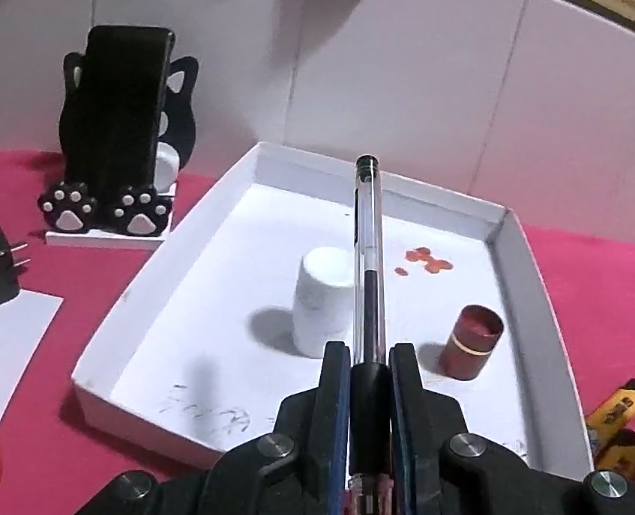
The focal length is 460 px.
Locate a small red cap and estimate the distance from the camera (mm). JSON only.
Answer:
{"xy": [473, 341], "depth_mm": 254}

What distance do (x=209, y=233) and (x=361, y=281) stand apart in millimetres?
228

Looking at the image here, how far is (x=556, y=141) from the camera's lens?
427 millimetres

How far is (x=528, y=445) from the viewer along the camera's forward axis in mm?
235

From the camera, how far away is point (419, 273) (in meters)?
0.363

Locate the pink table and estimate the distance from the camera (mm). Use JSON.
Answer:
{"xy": [633, 296], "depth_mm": 391}

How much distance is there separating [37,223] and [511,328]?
38.0cm

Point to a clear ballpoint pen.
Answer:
(369,284)

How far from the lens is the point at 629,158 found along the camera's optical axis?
43.6cm

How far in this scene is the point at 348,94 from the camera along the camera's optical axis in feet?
1.313

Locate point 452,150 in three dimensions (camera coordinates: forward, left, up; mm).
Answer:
(432, -131, 105)

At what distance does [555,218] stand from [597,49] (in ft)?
0.652

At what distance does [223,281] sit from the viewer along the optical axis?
315mm

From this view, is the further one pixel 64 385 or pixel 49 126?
pixel 49 126

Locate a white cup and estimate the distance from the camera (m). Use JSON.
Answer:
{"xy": [323, 299], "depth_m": 0.243}

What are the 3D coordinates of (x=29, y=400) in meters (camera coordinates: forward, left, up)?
(0.205, 0.156, -0.076)

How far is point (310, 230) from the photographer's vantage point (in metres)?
0.388

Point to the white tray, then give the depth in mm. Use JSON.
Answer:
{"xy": [510, 239], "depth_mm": 388}

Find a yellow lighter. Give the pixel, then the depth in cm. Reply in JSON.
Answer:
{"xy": [617, 412], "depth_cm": 24.6}

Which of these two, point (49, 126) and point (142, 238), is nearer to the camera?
point (142, 238)

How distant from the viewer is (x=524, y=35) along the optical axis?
14.47 inches

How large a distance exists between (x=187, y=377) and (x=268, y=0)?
11.99 inches
